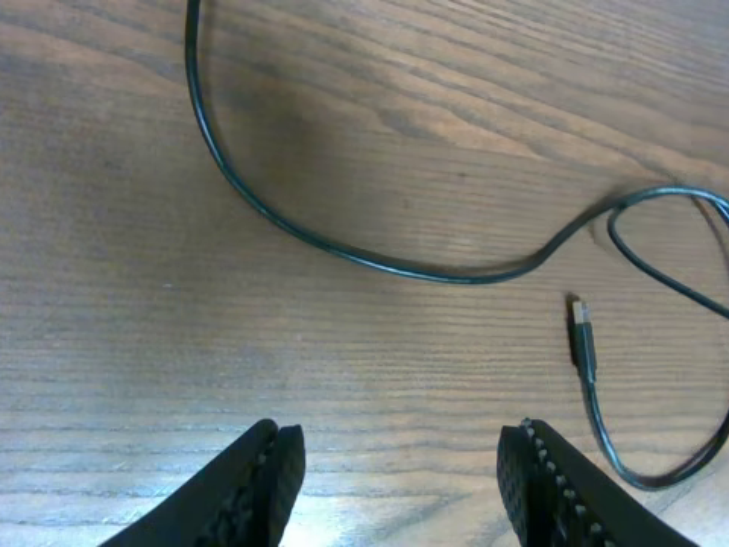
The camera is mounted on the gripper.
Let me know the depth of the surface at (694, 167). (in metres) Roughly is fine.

0.32 metres

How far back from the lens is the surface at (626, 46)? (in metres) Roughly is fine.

0.32 metres

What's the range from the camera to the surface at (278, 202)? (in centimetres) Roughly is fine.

23 centimetres

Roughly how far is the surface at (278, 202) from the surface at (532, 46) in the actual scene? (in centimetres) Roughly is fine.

19 centimetres

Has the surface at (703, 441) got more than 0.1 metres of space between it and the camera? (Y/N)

Y

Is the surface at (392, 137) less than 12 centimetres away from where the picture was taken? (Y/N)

N

